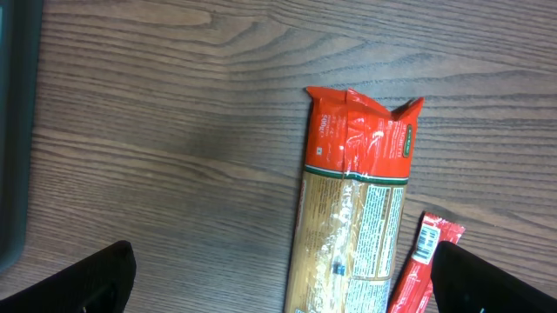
How far forward of the tool tip is the red stick sachet at (412, 292), along the tool axis? 100mm.
Left of the end effector or right of it, where's the red stick sachet at (412, 292)? Right.
What vertical correction in the tool frame aligns the tool tip with the red stick sachet at (412, 292)? Down by 145mm.
